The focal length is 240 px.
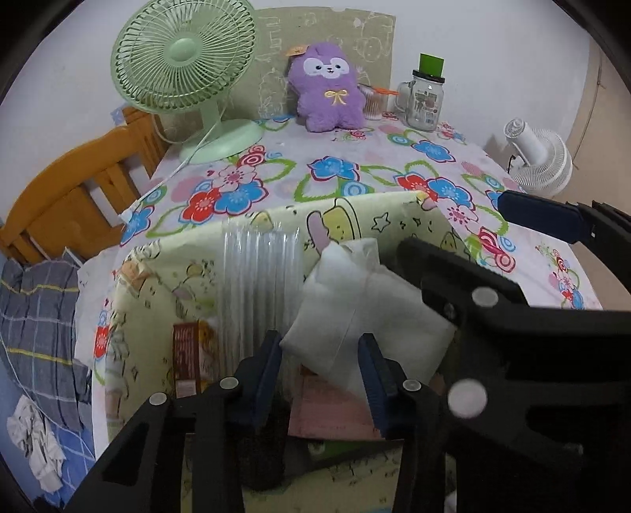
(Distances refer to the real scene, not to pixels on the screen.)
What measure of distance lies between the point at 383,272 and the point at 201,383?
11.7cm

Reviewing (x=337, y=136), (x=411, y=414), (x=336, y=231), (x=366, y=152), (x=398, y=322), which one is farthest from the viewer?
(x=337, y=136)

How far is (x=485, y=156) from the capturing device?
0.400 metres

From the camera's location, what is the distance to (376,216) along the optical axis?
14.3 cm

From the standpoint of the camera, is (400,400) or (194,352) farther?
(194,352)

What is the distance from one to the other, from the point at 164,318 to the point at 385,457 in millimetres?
165

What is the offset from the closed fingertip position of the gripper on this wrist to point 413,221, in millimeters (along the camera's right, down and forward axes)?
(64, -71, 19)

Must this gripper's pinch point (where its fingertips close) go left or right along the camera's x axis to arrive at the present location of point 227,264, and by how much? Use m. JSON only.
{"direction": "left", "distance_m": 0.050}

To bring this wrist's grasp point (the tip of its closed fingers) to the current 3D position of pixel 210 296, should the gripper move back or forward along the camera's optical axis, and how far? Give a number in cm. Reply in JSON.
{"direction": "forward", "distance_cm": 3.1}

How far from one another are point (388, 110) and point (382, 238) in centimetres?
56.0

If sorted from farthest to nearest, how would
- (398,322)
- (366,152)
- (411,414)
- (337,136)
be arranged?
(337,136) → (366,152) → (398,322) → (411,414)

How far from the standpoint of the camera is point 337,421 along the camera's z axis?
0.389ft

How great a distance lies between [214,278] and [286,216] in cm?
6.3

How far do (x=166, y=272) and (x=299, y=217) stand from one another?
0.092m

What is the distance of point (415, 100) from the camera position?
388 millimetres

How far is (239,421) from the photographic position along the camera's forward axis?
61mm

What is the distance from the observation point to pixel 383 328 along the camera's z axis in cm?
11.3

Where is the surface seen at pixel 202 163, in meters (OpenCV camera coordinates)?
(-0.204, -0.199, 0.363)

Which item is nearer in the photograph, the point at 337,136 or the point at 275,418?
the point at 275,418

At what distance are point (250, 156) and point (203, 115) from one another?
138 mm

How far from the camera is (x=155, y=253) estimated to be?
12.0cm

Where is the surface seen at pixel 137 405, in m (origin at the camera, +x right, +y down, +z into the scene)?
(-0.090, 0.065, 0.083)

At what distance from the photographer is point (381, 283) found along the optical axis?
0.116m

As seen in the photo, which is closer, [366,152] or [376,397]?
[376,397]

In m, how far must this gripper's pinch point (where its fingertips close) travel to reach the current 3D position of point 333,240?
0.061

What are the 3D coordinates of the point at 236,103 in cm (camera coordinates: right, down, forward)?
(-18.6, -39.6, 43.0)

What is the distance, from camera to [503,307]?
0.047 m
